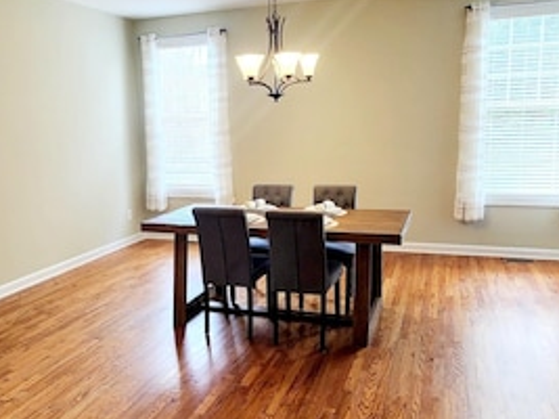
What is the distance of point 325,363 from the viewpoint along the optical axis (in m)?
3.36

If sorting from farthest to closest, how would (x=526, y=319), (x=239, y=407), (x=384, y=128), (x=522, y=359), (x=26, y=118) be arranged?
1. (x=384, y=128)
2. (x=26, y=118)
3. (x=526, y=319)
4. (x=522, y=359)
5. (x=239, y=407)

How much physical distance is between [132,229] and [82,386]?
3.87m

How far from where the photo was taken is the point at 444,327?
390 cm

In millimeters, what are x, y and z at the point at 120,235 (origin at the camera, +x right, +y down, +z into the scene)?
(-1930, 312, 6405)

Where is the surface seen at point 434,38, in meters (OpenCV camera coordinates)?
(1.48, -1.67, 5.56)

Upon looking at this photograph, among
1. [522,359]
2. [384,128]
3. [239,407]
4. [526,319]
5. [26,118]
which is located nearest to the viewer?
[239,407]

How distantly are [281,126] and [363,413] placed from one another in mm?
3903

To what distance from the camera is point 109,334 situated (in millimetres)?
3740

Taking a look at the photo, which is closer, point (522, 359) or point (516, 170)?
point (522, 359)

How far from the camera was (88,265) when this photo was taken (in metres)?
5.62

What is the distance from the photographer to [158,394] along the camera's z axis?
9.61ft

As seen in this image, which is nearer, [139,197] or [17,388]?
[17,388]

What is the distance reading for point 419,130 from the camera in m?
5.73

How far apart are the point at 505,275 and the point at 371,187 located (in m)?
1.57

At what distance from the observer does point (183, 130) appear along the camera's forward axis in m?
6.50

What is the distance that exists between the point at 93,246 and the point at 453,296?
369 cm

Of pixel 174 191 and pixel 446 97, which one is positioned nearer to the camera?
pixel 446 97

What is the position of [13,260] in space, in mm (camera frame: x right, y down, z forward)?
(-2377, 455, 4677)

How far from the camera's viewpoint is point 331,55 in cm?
584

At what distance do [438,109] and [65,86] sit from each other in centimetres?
372

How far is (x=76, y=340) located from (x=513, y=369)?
2.74m

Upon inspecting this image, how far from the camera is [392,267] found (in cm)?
546
